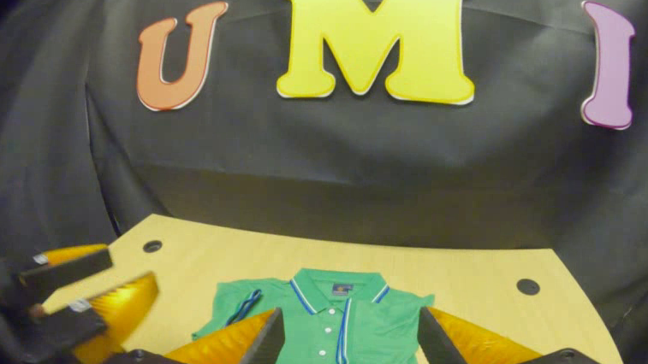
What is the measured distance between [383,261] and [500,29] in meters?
0.55

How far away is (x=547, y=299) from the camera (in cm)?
34.6

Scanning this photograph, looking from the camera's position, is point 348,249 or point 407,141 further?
point 348,249

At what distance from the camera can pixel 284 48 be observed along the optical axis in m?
0.44

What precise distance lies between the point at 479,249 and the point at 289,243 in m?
0.44

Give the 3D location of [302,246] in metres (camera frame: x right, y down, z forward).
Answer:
(-0.049, 0.161, 0.589)

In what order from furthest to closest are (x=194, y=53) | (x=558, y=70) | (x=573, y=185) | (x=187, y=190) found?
(x=187, y=190) → (x=194, y=53) → (x=573, y=185) → (x=558, y=70)

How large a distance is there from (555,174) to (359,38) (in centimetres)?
46.2

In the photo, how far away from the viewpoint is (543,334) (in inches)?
10.68

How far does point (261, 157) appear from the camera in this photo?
0.53 meters

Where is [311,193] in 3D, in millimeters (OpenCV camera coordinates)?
(-26, 26, 542)

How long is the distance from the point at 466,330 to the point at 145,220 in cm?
85.1

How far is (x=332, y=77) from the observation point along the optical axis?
0.43 m

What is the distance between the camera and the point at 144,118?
57.8 centimetres

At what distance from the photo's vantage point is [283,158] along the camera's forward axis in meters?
0.52

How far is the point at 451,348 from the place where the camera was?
86 millimetres

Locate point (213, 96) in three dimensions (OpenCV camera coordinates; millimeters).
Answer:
(-231, -200, 509)

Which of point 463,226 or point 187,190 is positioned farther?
point 187,190

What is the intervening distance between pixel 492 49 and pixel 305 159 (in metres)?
0.40

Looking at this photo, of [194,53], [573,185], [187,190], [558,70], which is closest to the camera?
[558,70]

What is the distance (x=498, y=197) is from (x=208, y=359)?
53.3cm

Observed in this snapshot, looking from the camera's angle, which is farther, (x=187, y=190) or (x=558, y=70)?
(x=187, y=190)

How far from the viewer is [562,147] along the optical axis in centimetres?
35.2
